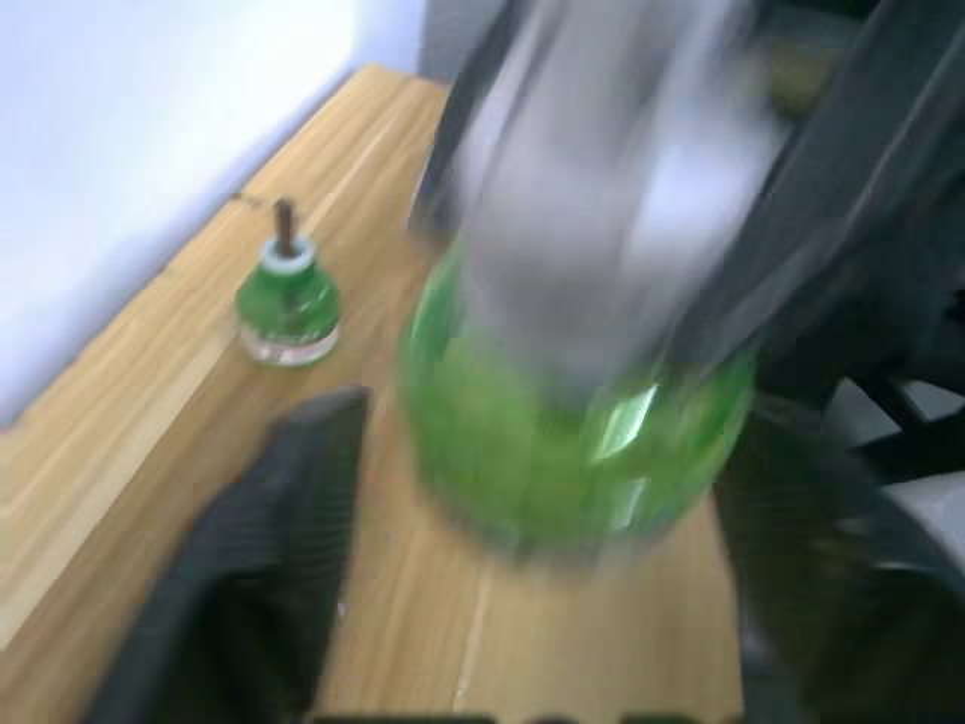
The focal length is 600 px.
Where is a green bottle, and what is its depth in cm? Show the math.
Position in the image: (290, 308)
Opposite edges: (243, 283), (333, 283)
Apparent span = 333 - 243 = 90 px
Physical span: about 4.0 cm
Distance from the camera = focal length * physical span / apparent span = 600 * 4.0 / 90 = 26.7 cm
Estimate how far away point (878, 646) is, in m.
0.061
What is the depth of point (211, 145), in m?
0.328
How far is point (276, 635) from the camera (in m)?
0.061
